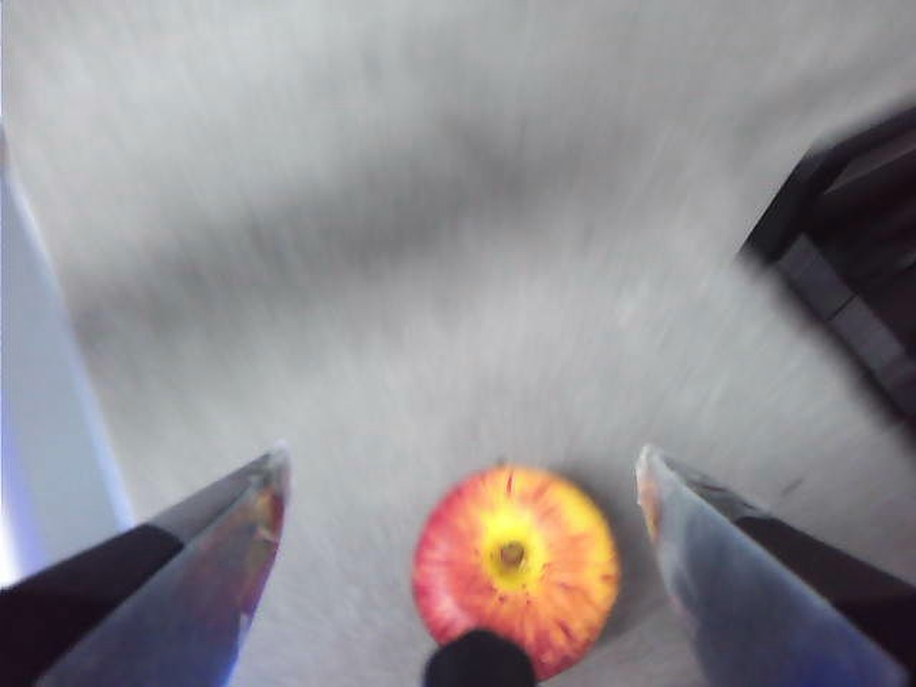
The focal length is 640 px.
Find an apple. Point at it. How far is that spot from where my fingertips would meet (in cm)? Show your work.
Where the fingertips would meet: pixel (468, 466), depth ≈ 13.4 cm
Apple: pixel (517, 551), depth ≈ 20.4 cm
Forward = object depth - fingertip depth = 20.4 - 13.4 = 7.0 cm
Right of the fingertips ≈ 1.5 cm
Down from the fingertips ≈ 4.1 cm
Total distance = √(forward² + right² + down²) = √(7.0² + 1.5² + 4.1²) = 8.2 cm
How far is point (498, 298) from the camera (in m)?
0.309
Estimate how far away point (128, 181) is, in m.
0.350
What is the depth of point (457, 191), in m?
0.334
